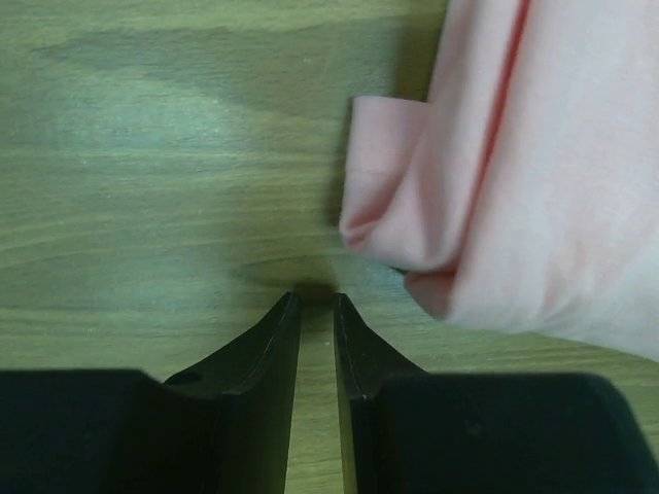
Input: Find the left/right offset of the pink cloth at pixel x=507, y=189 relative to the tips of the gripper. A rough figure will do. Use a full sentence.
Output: Taken left-right from the claw, the pink cloth at pixel x=507, y=189 is located 2 in to the right.
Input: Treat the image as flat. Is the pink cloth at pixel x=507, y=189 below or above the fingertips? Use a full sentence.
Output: In the image, the pink cloth at pixel x=507, y=189 is above the fingertips.
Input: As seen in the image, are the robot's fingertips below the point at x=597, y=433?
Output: No.
